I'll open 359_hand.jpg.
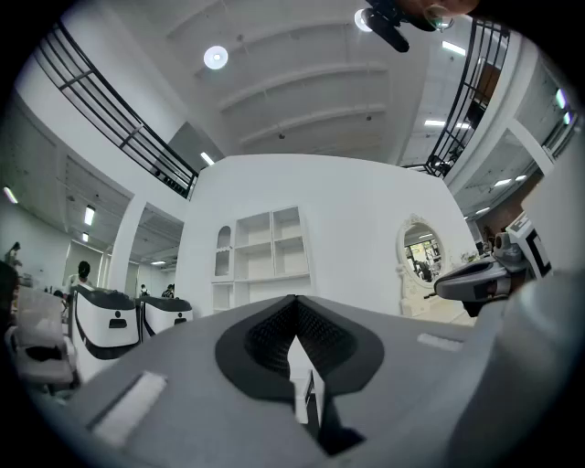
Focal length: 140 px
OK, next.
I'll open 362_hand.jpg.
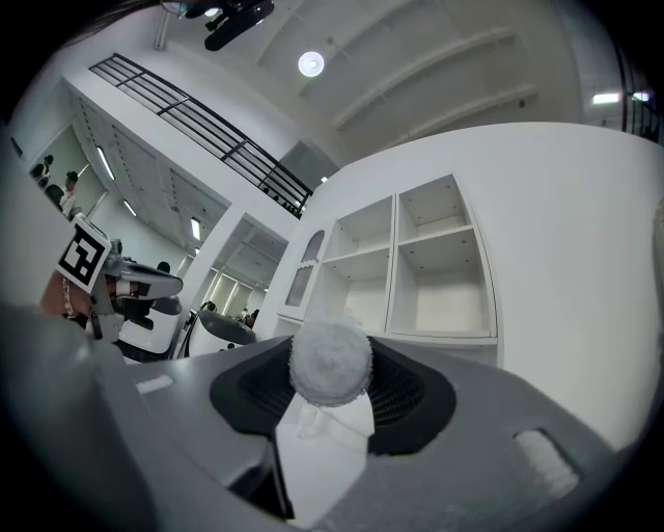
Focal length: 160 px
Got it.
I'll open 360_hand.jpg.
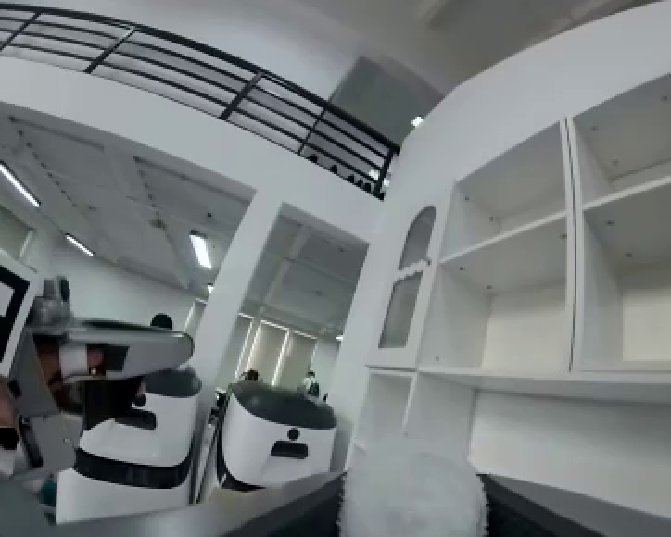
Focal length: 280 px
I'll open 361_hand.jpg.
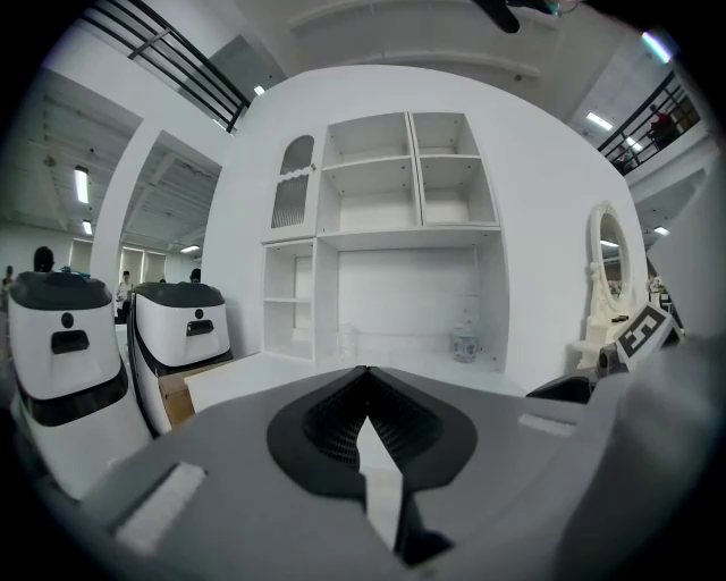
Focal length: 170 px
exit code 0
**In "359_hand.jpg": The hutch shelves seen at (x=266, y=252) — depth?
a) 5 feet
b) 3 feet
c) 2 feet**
a

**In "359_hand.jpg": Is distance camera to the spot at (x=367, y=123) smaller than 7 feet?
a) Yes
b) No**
b

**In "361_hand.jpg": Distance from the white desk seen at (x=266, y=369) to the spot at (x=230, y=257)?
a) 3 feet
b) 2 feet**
a

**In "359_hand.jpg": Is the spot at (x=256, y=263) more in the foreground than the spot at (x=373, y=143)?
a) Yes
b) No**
a

